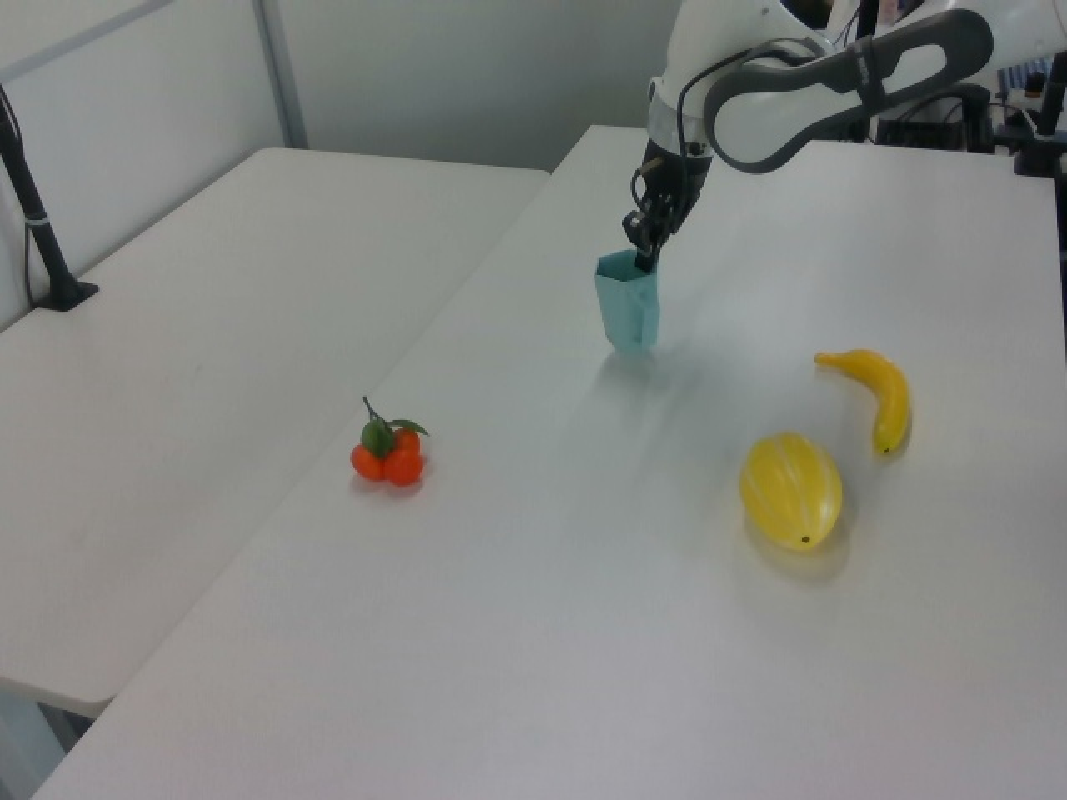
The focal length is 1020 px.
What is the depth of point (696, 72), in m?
1.020
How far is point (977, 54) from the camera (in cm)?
84.3
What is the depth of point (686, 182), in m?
1.117
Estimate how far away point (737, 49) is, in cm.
100.2
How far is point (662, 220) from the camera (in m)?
1.170
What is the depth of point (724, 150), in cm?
96.4
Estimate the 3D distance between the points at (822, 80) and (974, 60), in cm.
12.2
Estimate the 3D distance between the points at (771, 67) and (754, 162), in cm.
8.6
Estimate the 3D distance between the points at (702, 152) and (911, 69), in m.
0.263
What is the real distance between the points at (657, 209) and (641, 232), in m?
0.033
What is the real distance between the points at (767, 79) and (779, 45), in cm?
8.4
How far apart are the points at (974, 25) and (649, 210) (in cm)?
40.0
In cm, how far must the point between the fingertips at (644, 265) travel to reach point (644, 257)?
2.8
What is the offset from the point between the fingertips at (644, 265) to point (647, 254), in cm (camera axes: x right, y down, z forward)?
0.1, -1.0, -3.2
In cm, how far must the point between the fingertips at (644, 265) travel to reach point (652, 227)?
7.0
